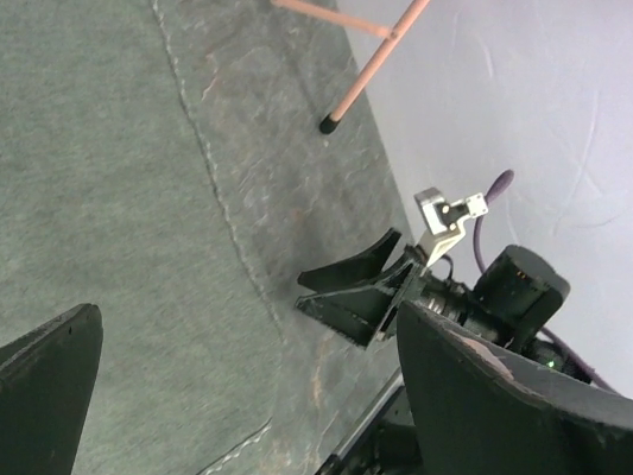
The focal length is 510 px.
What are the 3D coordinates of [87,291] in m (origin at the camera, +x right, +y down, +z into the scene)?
(-0.181, 0.043, 0.384)

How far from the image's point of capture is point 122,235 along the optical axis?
1.369 ft

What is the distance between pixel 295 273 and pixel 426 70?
0.380m

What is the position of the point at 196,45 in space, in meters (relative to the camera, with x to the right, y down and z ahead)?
(-0.125, -0.199, 0.522)

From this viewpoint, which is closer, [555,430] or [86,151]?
[555,430]

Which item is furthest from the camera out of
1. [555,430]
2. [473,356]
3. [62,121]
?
[62,121]

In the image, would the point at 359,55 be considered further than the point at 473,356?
Yes

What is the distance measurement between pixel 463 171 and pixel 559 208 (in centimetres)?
13.7

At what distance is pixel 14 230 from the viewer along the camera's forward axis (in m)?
0.346

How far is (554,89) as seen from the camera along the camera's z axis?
0.700 m

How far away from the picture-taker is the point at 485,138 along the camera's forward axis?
764 mm

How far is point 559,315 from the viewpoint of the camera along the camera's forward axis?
0.795 m

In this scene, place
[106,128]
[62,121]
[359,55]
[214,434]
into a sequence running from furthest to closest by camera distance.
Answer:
[359,55], [214,434], [106,128], [62,121]

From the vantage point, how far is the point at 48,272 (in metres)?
0.361

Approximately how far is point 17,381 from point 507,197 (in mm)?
773

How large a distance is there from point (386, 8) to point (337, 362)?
50.6 centimetres

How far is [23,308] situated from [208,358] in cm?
17.8

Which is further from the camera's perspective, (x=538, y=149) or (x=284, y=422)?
(x=538, y=149)

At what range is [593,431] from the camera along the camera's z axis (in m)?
0.067

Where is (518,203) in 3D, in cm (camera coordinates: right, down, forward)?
(28.3, -4.8, 77.2)

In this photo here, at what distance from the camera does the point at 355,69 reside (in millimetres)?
779

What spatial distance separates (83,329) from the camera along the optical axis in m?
0.126

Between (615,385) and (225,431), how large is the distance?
60.7 centimetres
